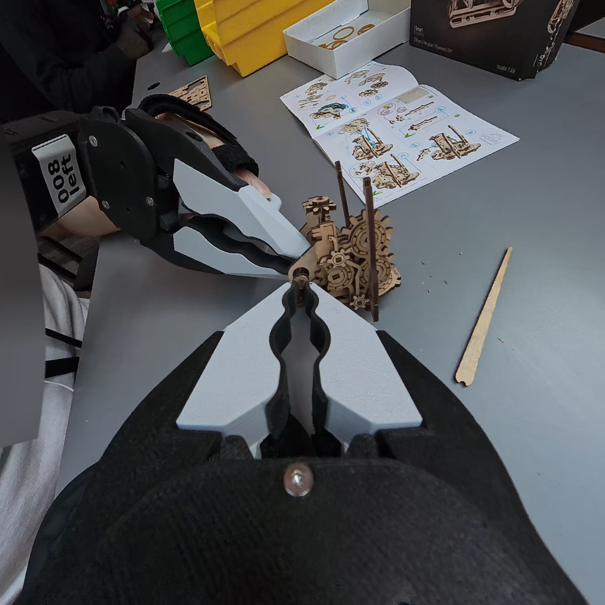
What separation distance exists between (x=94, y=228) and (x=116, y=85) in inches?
32.51

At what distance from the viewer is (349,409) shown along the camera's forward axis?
0.067 metres

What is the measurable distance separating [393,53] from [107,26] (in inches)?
39.72

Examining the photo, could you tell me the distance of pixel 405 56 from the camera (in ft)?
1.136

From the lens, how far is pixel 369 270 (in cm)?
14.0

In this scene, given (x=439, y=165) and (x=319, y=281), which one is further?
(x=439, y=165)

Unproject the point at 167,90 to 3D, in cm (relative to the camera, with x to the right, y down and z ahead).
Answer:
(-31.4, -49.3, 59.0)

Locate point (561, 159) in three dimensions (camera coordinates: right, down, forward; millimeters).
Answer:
(205, -113, 201)

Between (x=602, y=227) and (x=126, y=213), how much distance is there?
1.043 ft

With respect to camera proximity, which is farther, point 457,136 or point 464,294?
point 457,136

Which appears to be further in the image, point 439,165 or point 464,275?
point 439,165

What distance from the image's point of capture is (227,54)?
0.436 metres

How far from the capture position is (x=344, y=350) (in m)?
0.086

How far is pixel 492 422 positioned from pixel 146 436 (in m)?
0.160

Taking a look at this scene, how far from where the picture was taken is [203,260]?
0.594ft

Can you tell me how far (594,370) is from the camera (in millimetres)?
133

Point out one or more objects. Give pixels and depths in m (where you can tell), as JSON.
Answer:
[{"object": "small wooden peg", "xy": [299, 278]}, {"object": "open instruction booklet", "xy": [409, 131], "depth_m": 0.266}, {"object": "grey table", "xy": [491, 229], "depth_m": 0.189}, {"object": "dark kit box", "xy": [484, 36], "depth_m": 0.266}, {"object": "part sheet", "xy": [196, 93], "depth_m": 0.499}, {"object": "flat wooden stick", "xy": [484, 314], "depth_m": 0.159}]

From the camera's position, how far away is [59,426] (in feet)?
0.696
